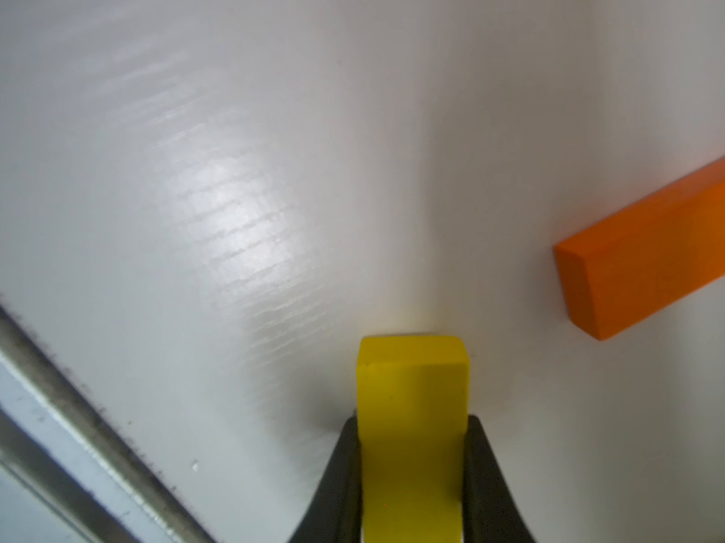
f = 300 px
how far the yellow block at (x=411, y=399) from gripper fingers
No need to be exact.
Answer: 25 mm
